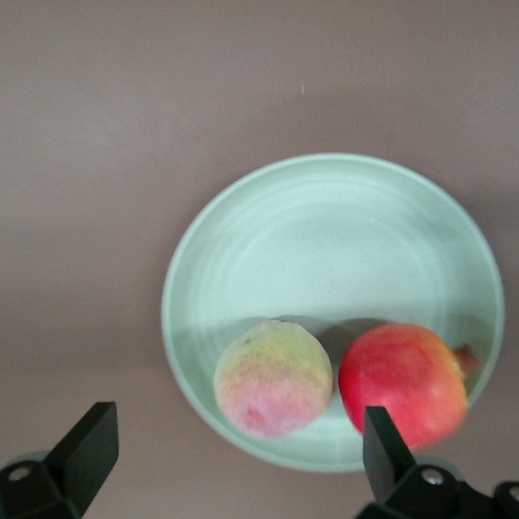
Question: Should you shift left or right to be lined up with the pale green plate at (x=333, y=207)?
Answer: Right

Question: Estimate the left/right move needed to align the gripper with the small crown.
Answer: 13.5 centimeters right

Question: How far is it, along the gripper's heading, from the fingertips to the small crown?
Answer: 9.7 centimeters

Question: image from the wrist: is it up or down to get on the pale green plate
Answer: Up

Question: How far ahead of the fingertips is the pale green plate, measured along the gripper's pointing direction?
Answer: 12.8 centimeters

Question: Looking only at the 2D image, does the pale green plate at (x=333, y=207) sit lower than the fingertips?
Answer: No

